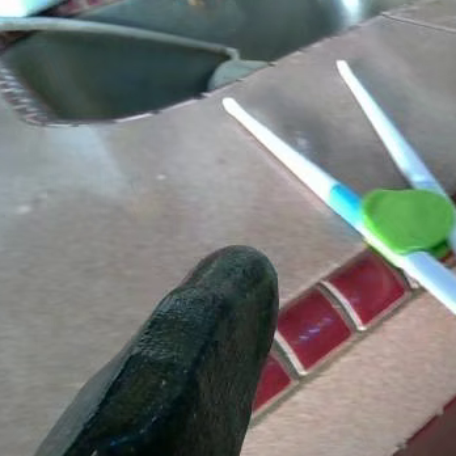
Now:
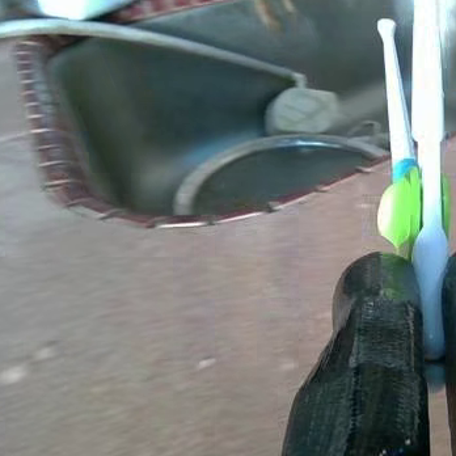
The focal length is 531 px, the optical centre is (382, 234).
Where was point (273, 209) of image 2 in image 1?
[205, 96]
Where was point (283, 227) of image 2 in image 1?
[212, 104]
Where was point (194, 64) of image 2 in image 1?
[134, 48]
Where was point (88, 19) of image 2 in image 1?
[30, 15]
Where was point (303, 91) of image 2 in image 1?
[237, 62]
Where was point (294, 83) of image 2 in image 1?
[228, 57]
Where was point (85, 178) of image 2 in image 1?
[54, 113]
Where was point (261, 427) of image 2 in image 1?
[204, 197]
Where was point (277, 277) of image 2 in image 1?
[209, 128]
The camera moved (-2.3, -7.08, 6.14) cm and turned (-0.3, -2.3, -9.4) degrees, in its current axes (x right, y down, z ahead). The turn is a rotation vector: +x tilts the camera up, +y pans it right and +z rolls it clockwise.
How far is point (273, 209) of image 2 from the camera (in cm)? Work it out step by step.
Match in image 1: (205, 96)
Lens distortion: small
With the camera's turn undone = (205, 96) rotated by (0.3, 2.3, 9.4) degrees = (253, 70)
Disparity in y = 70 - 209 = -139 px
Pixels from centre = 70 - 234 = -164 px
Depth = (focal length × move down - pixels from centre × move ahead) / disparity = (531 × (-7.08) - (-164) × 6.14) / (-139) = (-3759.48 - (-1006.96)) / (-139) = -2752.52 / (-139) = 19.8 cm
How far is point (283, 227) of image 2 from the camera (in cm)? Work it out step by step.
Match in image 1: (212, 104)
Lens distortion: small
With the camera's turn undone = (212, 104) rotated by (0.3, 2.3, 9.4) degrees = (258, 78)
Disparity in y = 78 - 227 = -149 px
Pixels from centre = 78 - 234 = -156 px
Depth = (focal length × move down - pixels from centre × move ahead) / disparity = (531 × (-7.08) - (-156) × 6.14) / (-149) = (-3759.48 - (-957.84)) / (-149) = -2801.64 / (-149) = 18.8 cm
